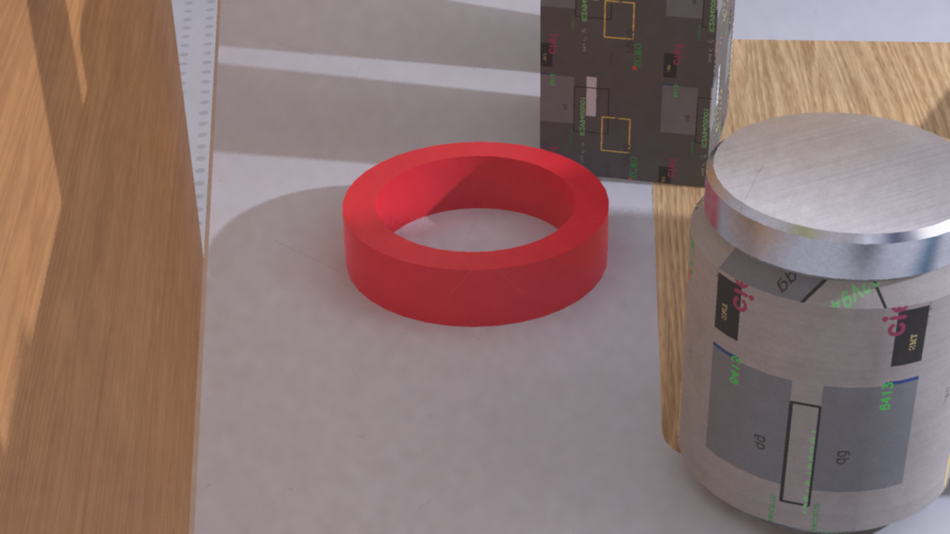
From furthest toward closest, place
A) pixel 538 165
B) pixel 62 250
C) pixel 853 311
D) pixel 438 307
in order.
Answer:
pixel 62 250, pixel 538 165, pixel 438 307, pixel 853 311

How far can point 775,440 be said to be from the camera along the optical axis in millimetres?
447

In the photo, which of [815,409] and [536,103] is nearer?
[815,409]

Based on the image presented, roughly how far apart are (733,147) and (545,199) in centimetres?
17.6

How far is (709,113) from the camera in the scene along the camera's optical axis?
0.634m

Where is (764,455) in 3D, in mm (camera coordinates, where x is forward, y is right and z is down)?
(452, 83, 54)

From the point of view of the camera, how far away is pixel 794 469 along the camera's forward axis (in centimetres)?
44.9

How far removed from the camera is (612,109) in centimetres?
64.4

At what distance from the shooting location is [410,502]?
1.581ft

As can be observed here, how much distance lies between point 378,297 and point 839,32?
1.095ft

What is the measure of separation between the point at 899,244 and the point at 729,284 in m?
0.048

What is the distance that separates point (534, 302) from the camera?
566mm

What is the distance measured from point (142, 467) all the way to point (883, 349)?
1.990 ft

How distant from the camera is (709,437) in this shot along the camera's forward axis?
18.35 inches

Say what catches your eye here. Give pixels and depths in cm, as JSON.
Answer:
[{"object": "jar", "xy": [820, 322], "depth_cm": 42.2}]

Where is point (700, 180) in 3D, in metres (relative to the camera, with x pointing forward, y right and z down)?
(0.651, 0.094, -0.036)

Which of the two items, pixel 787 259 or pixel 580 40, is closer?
pixel 787 259

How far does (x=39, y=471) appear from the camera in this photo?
618 mm
